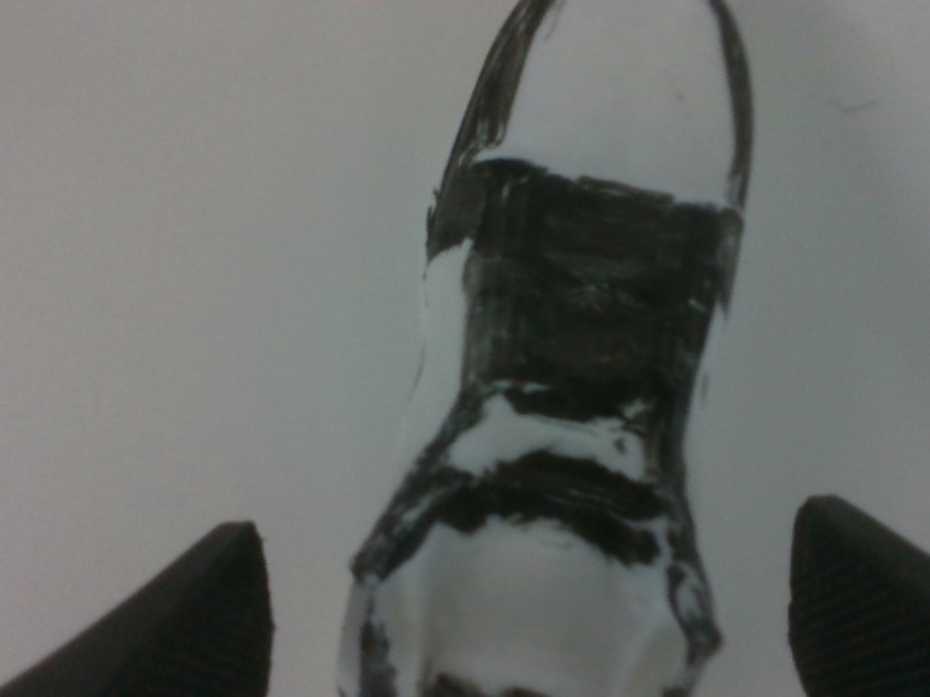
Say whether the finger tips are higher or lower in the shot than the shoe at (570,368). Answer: Lower.
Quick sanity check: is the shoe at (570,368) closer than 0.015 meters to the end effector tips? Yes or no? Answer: No.
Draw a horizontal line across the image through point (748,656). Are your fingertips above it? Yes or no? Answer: Yes.
